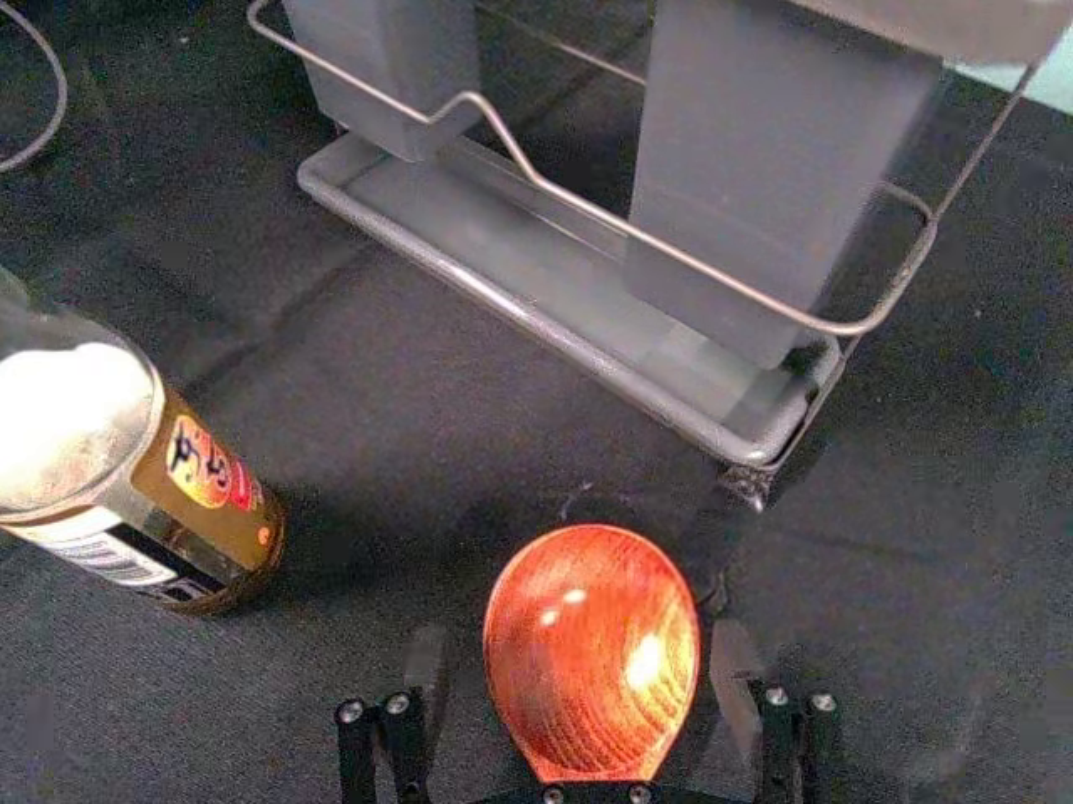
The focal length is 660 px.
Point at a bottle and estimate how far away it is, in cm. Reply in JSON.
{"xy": [121, 484], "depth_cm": 14.1}
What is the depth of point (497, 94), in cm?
34.5
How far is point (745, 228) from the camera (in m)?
0.170
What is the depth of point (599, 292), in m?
0.268
